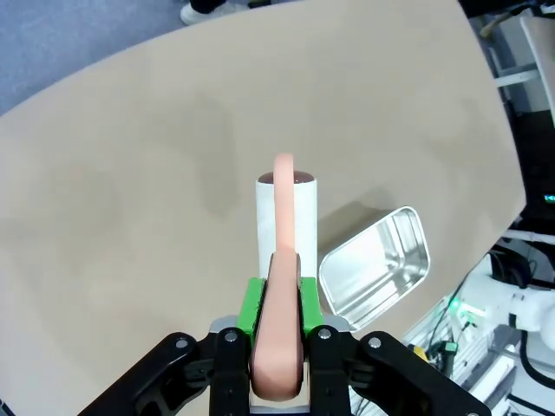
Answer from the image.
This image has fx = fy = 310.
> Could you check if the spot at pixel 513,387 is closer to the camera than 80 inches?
yes
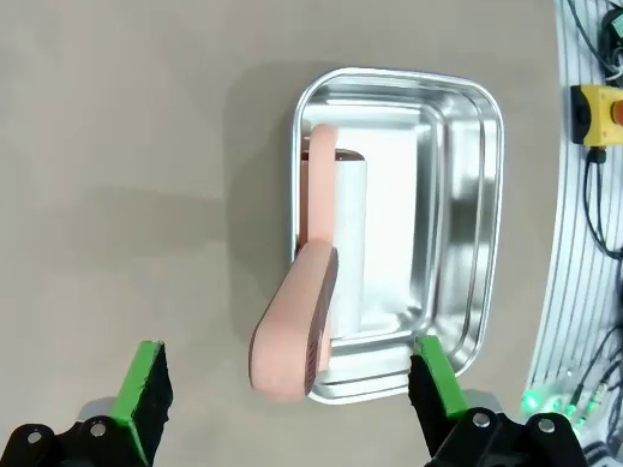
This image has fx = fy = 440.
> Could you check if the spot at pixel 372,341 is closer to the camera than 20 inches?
yes
